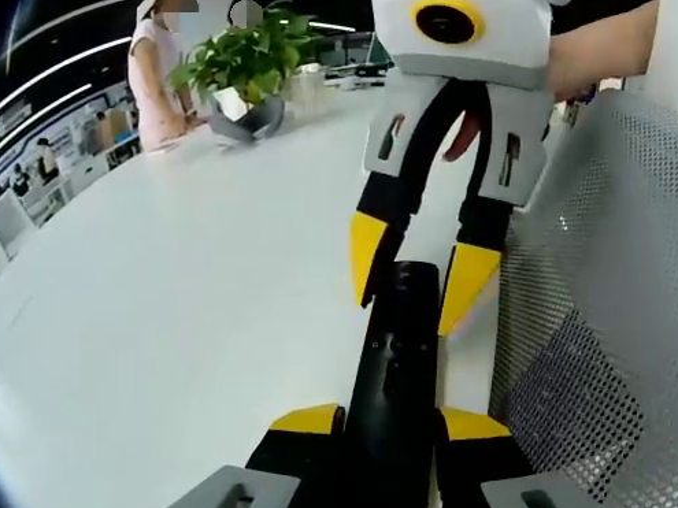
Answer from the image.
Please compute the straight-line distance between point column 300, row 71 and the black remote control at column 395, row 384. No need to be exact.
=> It comes to 646 mm.
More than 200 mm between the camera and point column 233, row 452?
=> No
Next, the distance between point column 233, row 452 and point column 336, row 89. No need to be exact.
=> About 1432 mm apart.
